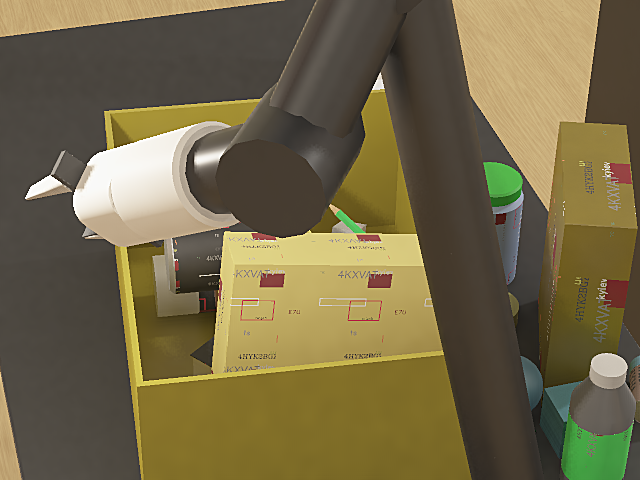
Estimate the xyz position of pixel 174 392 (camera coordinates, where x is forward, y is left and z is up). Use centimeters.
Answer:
(129.0, 11.5, -12.0)

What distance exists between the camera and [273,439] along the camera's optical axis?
52.72 inches

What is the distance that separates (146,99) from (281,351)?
0.631 m

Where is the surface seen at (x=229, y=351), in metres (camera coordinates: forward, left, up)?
(1.366, 0.075, -0.093)

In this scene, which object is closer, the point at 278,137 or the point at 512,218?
the point at 278,137

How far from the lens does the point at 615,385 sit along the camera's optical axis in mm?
1356

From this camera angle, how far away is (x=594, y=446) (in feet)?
4.533

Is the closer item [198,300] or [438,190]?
[438,190]

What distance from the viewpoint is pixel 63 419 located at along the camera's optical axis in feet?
4.900

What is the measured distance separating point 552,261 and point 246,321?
0.307 meters

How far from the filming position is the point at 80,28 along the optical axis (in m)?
2.054

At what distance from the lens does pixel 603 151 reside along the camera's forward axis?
1.471 m

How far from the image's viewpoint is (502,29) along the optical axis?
355.7 cm

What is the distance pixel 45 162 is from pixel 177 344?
1.153 ft

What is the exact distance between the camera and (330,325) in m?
1.373

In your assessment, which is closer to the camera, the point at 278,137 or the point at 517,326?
the point at 278,137

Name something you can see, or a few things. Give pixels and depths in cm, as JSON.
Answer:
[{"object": "bottle", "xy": [599, 423], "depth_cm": 136.5}]

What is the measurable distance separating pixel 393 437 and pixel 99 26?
2.914 feet
